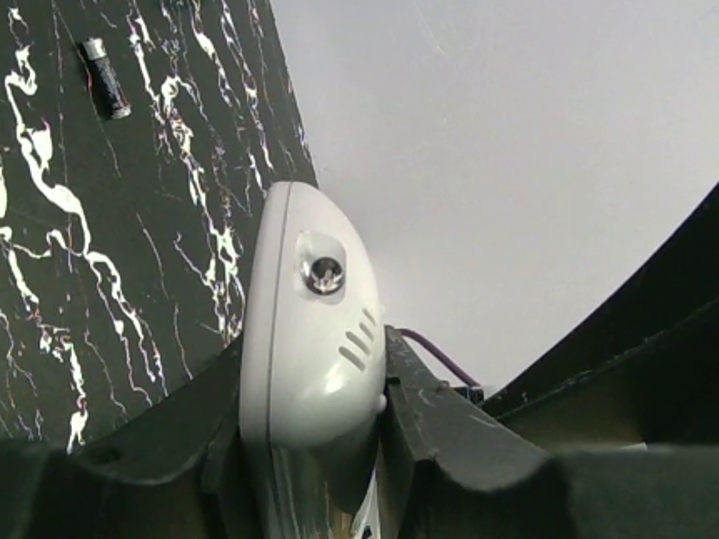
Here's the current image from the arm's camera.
The distance from the camera to the spot at column 192, row 322 comes out to 40cm.
The distance from the camera to the spot at column 199, row 30 comes out to 47cm.
The distance from the camera to the spot at column 44, row 402 comes out to 27cm.
The distance from the camera to the spot at column 409, row 416 comes out to 9cm.
The distance from the camera to the spot at column 489, row 534 comes out to 5cm.
